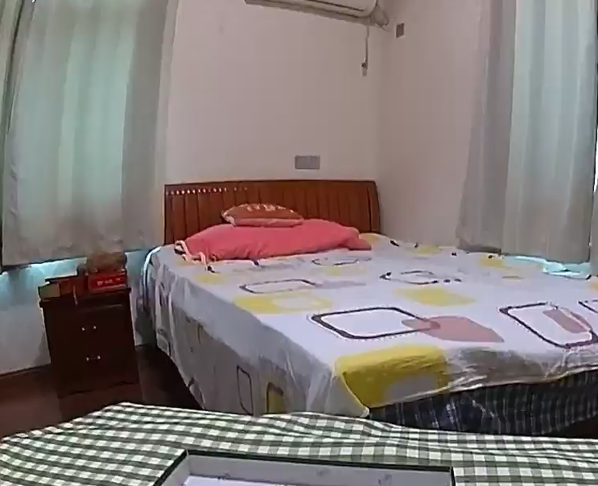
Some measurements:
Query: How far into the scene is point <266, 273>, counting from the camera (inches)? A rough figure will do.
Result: Roughly 72 inches from the viewpoint.
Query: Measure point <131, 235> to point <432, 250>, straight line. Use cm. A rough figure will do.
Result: Just about 159 centimetres.
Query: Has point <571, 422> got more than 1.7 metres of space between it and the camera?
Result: No.
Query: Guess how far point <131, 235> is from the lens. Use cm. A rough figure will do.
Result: That's 256 centimetres.
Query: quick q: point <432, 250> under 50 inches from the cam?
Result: No.
